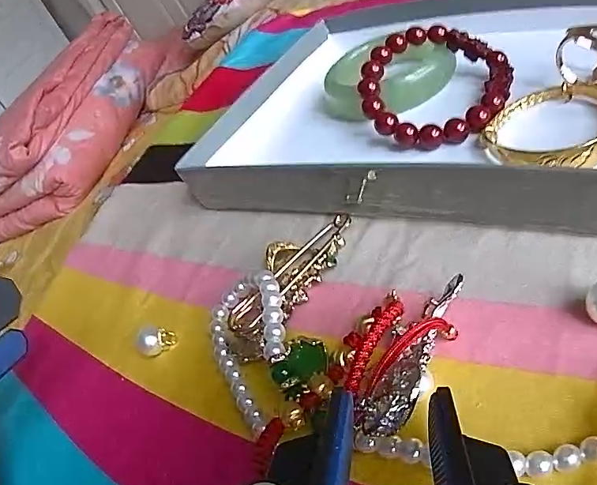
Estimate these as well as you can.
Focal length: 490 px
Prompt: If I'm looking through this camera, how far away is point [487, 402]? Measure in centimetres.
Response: approx. 12.5 cm

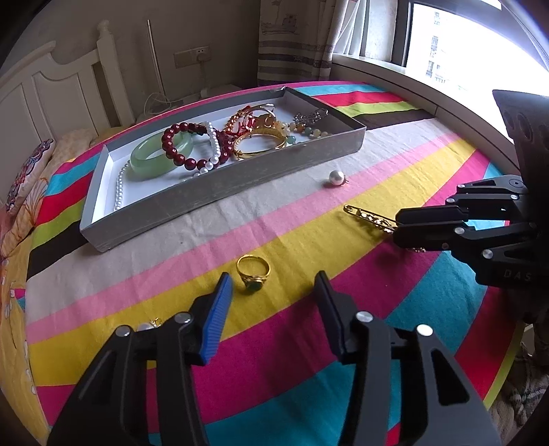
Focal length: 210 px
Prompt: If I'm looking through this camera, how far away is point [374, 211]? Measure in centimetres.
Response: approx. 16.3 cm

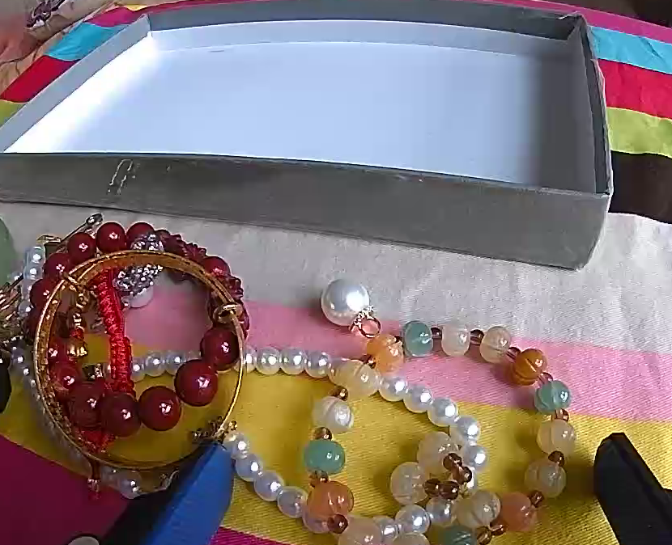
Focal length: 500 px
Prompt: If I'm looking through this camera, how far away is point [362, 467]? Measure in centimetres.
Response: approx. 11.5 cm

